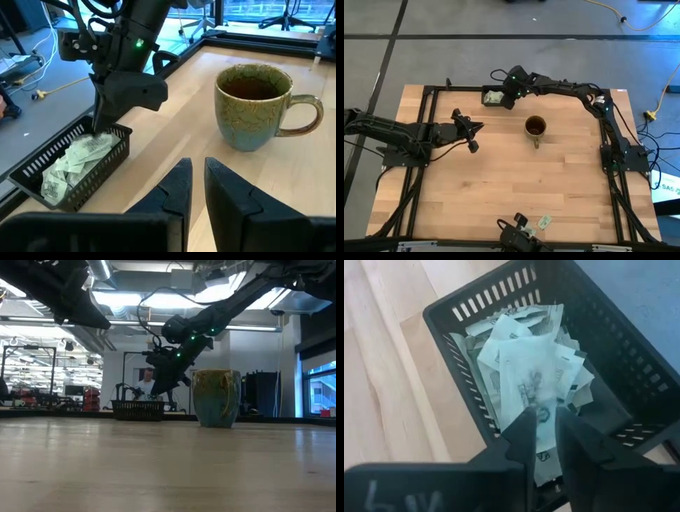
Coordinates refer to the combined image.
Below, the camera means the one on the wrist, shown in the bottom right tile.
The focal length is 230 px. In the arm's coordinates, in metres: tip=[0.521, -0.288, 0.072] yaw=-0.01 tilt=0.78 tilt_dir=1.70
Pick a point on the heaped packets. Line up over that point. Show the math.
Heaped packets: at (526, 376)
Where the gripper would land: (545, 430)
Error right in the image ≈ -0.009 m
Error up in the image ≈ 0.031 m
Image right, in the arm's axes = (cos(yaw), sin(yaw)) = (cos(-0.01), sin(-0.01)) = (1.000, -0.010)
Image up, in the arm's axes = (-sin(yaw), cos(yaw)) = (0.010, 1.000)
Move = error right × image right + error up × image up = -0.009 × (1.000, -0.010) + 0.031 × (0.010, 1.000) = (-0.009, 0.031) m
New position = tip + move = (0.521, -0.288) + (-0.009, 0.031) = (0.512, -0.257) m
Length of the move = √((-0.009)² + 0.031²) = 0.032 m
Already lined up (within 0.02 m)? 0.032 ≥ 0.02, so no
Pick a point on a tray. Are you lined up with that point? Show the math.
Tray: at (636, 364)
Where the gripper would land: (545, 430)
Error right in the image ≈ 0.060 m
Error up in the image ≈ 0.044 m
Image right, in the arm's axes = (cos(yaw), sin(yaw)) = (cos(-0.01), sin(-0.01)) = (1.000, -0.010)
Image up, in the arm's axes = (-sin(yaw), cos(yaw)) = (0.010, 1.000)
Move = error right × image right + error up × image up = 0.060 × (1.000, -0.010) + 0.044 × (0.010, 1.000) = (0.060, 0.043) m
New position = tip + move = (0.521, -0.288) + (0.060, 0.043) = (0.581, -0.245) m
Length of the move = √(0.060² + 0.043²) = 0.074 m
Lined up (within 0.02 m)? 0.074 ≥ 0.02, so no
